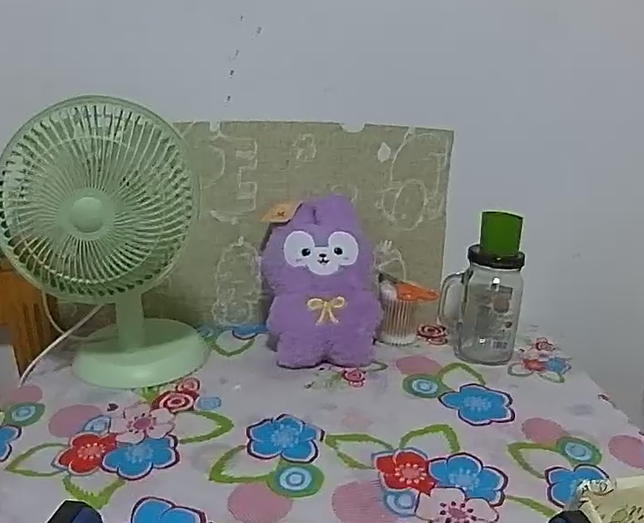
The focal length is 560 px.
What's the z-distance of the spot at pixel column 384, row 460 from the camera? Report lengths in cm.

About 47.7 cm.

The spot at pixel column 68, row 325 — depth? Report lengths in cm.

About 75.9 cm from the camera.

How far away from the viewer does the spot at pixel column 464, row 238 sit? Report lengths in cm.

It's roughly 78.3 cm from the lens.

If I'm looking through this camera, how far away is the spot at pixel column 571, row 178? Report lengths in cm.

Estimated at 77.1 cm.

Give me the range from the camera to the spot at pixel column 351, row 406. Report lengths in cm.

Its depth is about 56.8 cm.

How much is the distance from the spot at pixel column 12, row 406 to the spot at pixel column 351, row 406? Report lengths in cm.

I get 38.2 cm.

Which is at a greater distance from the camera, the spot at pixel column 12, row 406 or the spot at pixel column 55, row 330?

Farther: the spot at pixel column 55, row 330

